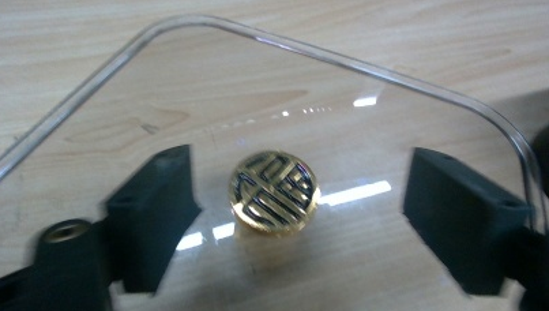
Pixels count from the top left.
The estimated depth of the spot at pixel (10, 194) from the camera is 5.2 in.
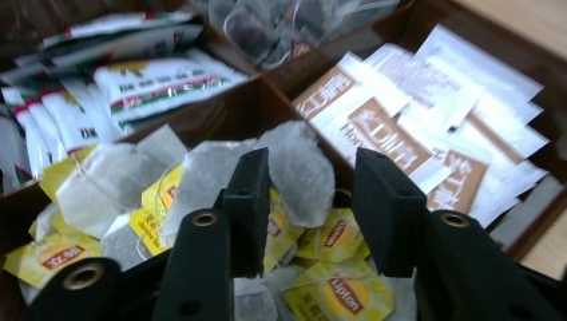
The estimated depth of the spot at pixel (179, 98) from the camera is 5.3 in.
